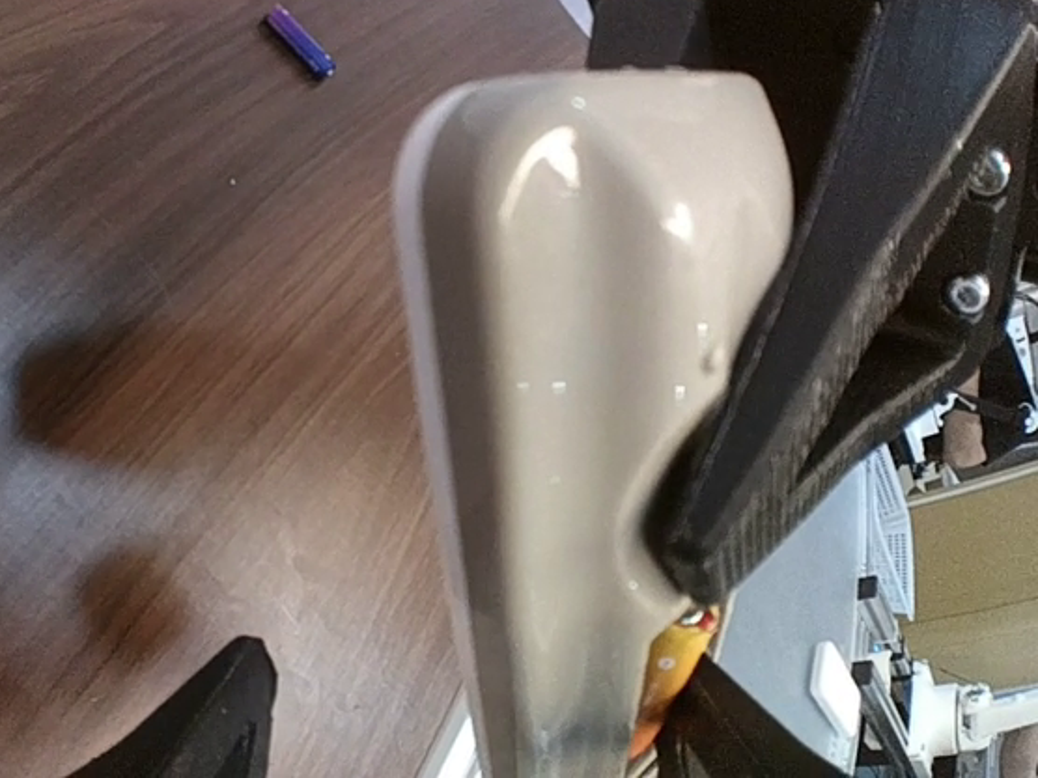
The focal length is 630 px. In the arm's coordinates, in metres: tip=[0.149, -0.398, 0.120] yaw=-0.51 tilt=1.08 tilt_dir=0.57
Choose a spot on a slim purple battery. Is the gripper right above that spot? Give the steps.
Slim purple battery: pixel (280, 21)
Spot straight below the gripper: (218, 644)
Offset right in the picture ≈ -0.028 m (as if seen from straight overhead; perspective puts the point's pixel right of the landing spot)
Offset up in the picture ≈ 0.257 m
Picture right, in the arm's axes = (cos(yaw), sin(yaw)) = (cos(-0.51), sin(-0.51)) = (0.873, -0.488)
Picture up, in the arm's axes = (-sin(yaw), cos(yaw)) = (0.488, 0.873)
Move = offset right × picture right + offset up × picture up = -0.028 × (0.873, -0.488) + 0.257 × (0.488, 0.873) = (0.101, 0.238) m
Target = tip + move = (0.149, -0.398) + (0.101, 0.238) = (0.250, -0.160) m
Distance to move = √(0.101² + 0.238²) = 0.259 m
Lined up (within 0.02 m)? 0.259 ≥ 0.02, so no
